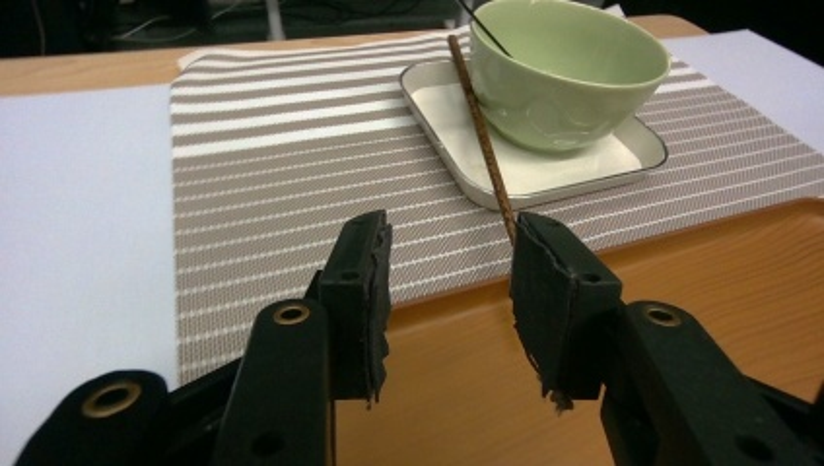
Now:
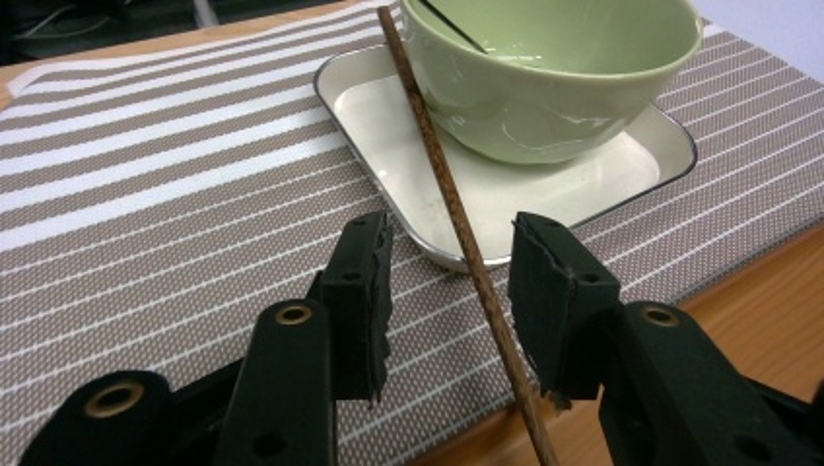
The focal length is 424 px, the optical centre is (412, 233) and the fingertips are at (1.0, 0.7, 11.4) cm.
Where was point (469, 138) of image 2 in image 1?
[507, 127]
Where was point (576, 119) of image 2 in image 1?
[578, 113]
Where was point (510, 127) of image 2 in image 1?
[534, 118]
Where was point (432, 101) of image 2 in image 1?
[483, 99]
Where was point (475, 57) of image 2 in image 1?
[515, 65]
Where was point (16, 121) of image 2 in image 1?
[188, 82]
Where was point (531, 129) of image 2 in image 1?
[547, 119]
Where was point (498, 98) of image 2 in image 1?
[527, 96]
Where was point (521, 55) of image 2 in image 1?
[545, 67]
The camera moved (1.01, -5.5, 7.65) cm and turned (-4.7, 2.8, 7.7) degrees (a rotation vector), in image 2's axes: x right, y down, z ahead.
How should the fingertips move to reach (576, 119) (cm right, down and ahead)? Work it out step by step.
Same point in image 1: (578, 113)
Lens distortion: small
Corrected for the turn = (578, 113) rotated by (4.7, -2.8, -7.7) degrees = (539, 57)
Parallax in y = 57 − 119 = -62 px
Pixels from centre = 57 − 233 = -176 px
Depth = (focal length × move down − pixels from centre × move ahead) / parallax = (424 × (-5.5) − (-176) × 7.65) / (-62) = (-2332 − (-1346.4)) / (-62) = -985.6 / (-62) = 15.9 cm
Right of the camera = (x − centre x) × depth / focal length = (576 − 412) × 15.9 / 424 = 6.1 cm
Down from the camera = (y − centre y) × depth / focal length = (119 − 233) × 15.9 / 424 = -4.3 cm
Offset = (right, down, depth) − fingertips = (6.1, -4.3, 15.9) − (1.0, 0.7, 11.4) = (5.1, -5.0, 4.5) cm
Between the fingers? no
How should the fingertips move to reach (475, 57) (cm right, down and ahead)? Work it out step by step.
Same point in image 1: (515, 65)
Lens distortion: small
Corrected for the turn = (515, 65) rotated by (4.7, -2.8, -7.7) degrees = (470, 14)
Parallax in y = 14 − 57 = -43 px
Pixels from centre = 14 − 233 = -219 px
Depth = (focal length × move down − pixels from centre × move ahead) / parallax = (424 × (-5.5) − (-219) × 7.65) / (-43) = (-2332 − (-1675.35)) / (-43) = -656.65 / (-43) = 15.3 cm
Right of the camera = (x − centre x) × depth / focal length = (475 − 412) × 15.3 / 424 = 2.3 cm
Down from the camera = (y − centre y) × depth / focal length = (57 − 233) × 15.3 / 424 = -6.4 cm
Offset = (right, down, depth) − fingertips = (2.3, -6.4, 15.3) − (1.0, 0.7, 11.4) = (1.3, -7.1, 3.9) cm
Between the fingers? no
